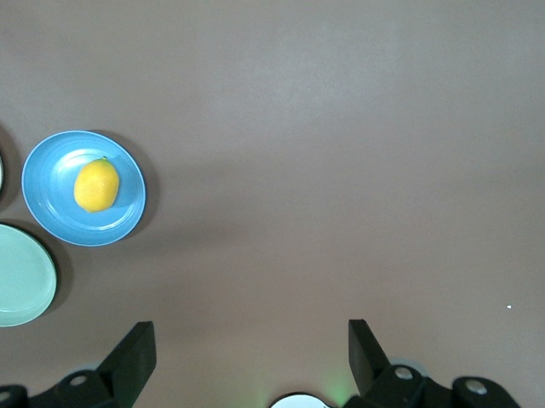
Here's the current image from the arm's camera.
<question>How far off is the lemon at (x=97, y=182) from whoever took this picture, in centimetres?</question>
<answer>Approximately 49.8 centimetres.</answer>
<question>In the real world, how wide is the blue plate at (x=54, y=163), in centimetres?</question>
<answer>Approximately 19.7 centimetres.</answer>
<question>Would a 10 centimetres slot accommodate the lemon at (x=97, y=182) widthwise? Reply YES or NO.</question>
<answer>YES.</answer>
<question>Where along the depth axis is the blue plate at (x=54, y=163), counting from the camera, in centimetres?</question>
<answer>Approximately 54.8 centimetres.</answer>
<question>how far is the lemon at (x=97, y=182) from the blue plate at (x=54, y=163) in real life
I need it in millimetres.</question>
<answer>Approximately 118 millimetres.</answer>
